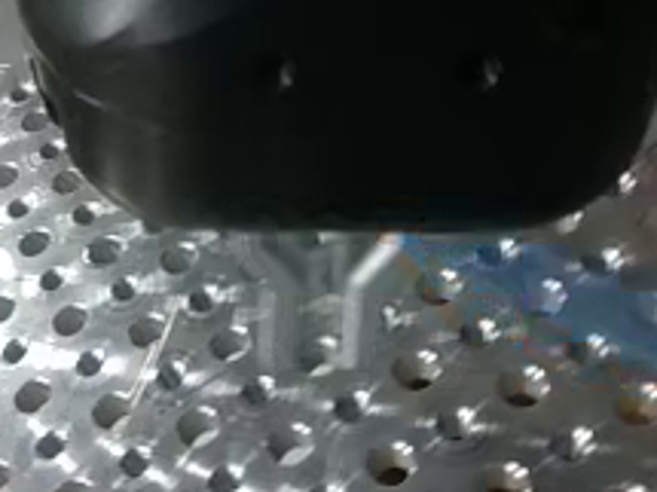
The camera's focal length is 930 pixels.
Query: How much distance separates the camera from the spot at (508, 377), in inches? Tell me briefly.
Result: About 7.1 inches from the camera.
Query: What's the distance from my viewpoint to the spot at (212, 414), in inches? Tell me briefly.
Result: The camera is 7.4 inches from the spot at (212, 414).
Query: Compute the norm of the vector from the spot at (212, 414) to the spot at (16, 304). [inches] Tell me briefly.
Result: About 2.4 inches apart.
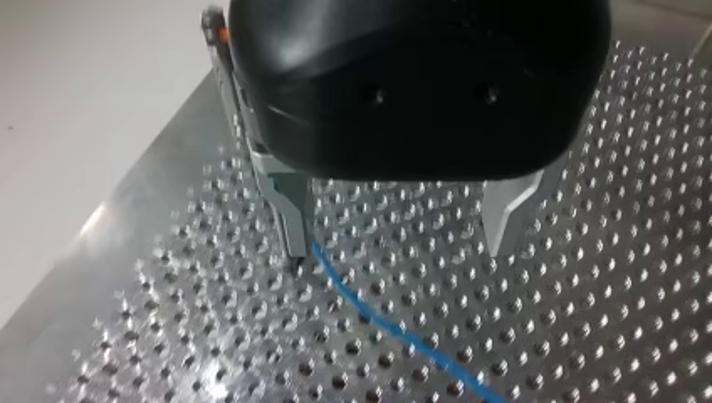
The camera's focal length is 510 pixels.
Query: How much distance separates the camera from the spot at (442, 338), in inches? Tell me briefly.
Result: About 11.7 inches from the camera.
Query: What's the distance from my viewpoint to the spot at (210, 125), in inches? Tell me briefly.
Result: The camera is 15.1 inches from the spot at (210, 125).
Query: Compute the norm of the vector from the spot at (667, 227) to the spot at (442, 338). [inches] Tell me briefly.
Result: About 6.9 inches apart.
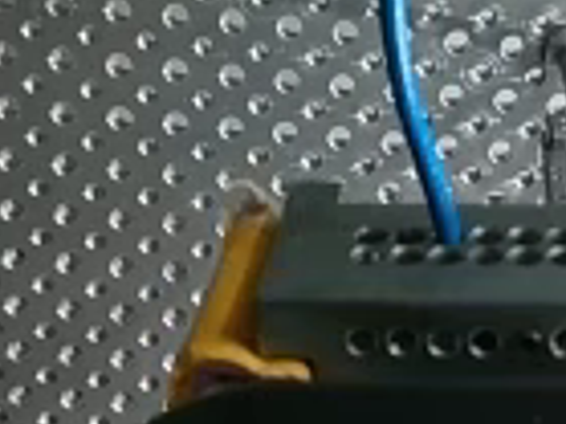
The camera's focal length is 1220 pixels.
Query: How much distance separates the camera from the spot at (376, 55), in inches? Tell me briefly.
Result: About 17.4 inches from the camera.
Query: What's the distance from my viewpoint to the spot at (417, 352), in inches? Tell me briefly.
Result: The camera is 4.5 inches from the spot at (417, 352).
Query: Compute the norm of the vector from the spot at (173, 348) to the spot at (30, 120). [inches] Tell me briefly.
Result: About 4.1 inches apart.
